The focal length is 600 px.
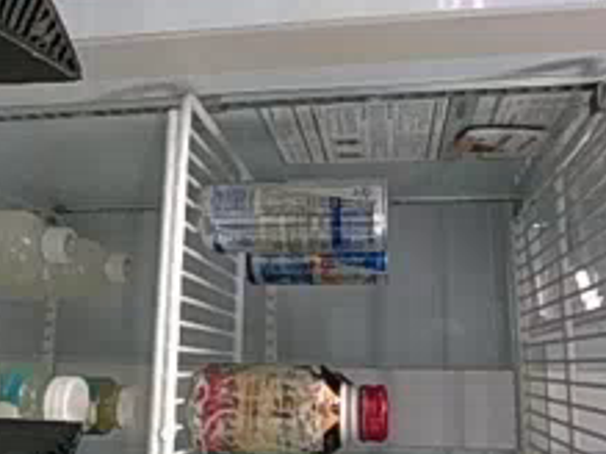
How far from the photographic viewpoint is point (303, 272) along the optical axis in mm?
552

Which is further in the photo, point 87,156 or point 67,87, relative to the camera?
point 87,156

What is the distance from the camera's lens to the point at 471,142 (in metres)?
0.50

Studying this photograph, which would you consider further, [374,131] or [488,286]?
[488,286]

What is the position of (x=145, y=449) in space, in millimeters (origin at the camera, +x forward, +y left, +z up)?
(703, 188, -266)

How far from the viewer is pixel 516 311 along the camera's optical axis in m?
0.66

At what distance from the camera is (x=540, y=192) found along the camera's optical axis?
0.56m

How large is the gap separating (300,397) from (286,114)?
215 mm

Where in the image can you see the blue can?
(325, 267)

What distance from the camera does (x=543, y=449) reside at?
1.851 feet

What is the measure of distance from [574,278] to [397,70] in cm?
21.9

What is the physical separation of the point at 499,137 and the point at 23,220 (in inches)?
15.84

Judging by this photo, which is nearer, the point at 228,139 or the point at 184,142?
the point at 184,142

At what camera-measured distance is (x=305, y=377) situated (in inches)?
15.53

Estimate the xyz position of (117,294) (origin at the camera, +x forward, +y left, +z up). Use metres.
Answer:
(0.740, 0.230, -0.084)

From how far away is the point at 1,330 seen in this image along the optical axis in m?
0.65

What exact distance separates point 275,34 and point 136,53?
0.09 m

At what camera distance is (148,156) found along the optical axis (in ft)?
1.83

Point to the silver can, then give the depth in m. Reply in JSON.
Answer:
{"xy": [297, 217], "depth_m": 0.415}
